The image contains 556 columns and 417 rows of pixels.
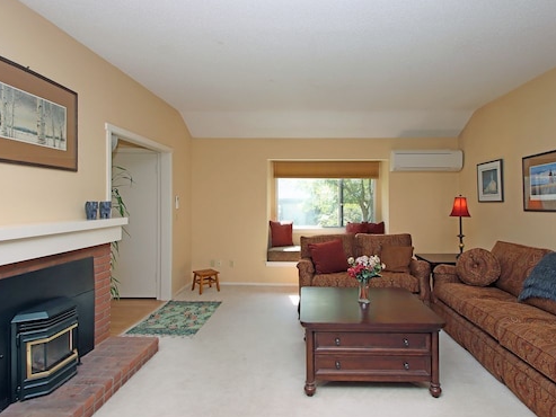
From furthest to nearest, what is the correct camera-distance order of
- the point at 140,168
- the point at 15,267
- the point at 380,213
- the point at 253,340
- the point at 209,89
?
the point at 380,213
the point at 140,168
the point at 209,89
the point at 253,340
the point at 15,267

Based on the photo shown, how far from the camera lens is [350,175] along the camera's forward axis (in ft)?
20.3

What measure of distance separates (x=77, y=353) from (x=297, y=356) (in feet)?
5.39

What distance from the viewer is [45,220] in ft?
8.40

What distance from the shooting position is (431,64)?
3.30 m

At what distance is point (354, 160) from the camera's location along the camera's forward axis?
5841mm

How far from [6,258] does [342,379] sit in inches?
85.1

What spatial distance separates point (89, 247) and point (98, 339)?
2.62 ft

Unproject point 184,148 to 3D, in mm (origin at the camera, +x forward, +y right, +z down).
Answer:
(5486, -1385, -899)

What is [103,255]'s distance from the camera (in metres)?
3.20

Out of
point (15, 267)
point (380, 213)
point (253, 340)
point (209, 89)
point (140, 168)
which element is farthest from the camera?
point (380, 213)

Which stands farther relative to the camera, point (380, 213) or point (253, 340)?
point (380, 213)

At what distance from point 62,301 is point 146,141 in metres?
2.10

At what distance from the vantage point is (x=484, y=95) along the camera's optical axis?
4247mm

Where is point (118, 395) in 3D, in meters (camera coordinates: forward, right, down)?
(2.49, -1.06, 1.25)

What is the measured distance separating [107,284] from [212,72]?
2.20 metres

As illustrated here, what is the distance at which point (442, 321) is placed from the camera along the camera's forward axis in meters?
2.40

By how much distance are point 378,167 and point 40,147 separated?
4.98 metres

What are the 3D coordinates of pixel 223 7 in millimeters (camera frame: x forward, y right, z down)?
(2369, -345, -1298)

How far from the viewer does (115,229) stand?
325cm

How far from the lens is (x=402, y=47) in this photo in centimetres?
294

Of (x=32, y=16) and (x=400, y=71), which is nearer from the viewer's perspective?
(x=32, y=16)
